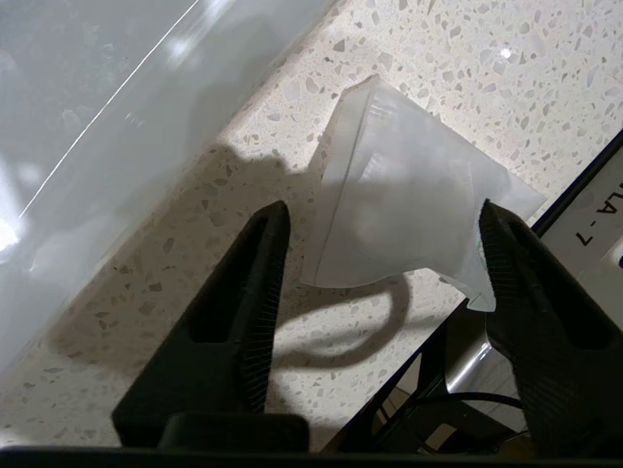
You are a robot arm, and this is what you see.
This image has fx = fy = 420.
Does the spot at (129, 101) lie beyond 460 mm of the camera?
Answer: No.
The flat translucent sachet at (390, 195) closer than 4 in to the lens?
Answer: No.
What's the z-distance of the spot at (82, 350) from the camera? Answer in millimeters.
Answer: Approx. 138 mm.
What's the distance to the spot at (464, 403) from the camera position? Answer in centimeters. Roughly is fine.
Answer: Approx. 33 cm.
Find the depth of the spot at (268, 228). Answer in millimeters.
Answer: Approx. 116 mm.
